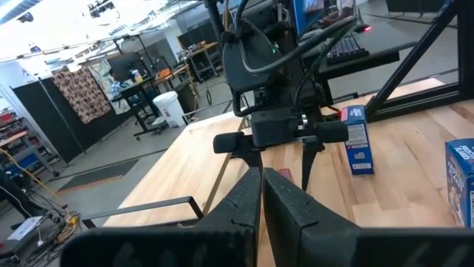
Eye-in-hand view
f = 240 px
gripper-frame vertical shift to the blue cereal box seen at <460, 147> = Down: 56 millimeters.
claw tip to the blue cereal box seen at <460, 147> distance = 311 millimeters.
